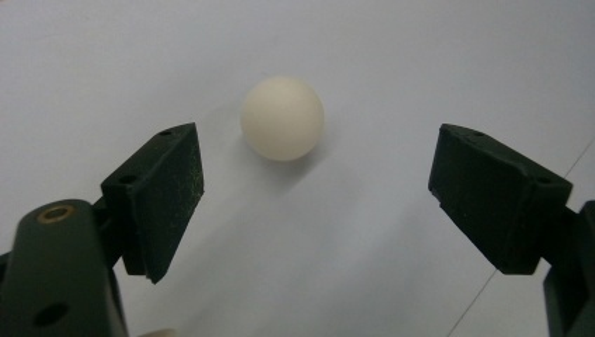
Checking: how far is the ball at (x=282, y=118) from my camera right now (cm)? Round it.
~13 centimeters
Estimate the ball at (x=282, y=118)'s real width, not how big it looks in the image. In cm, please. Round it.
~4 centimeters
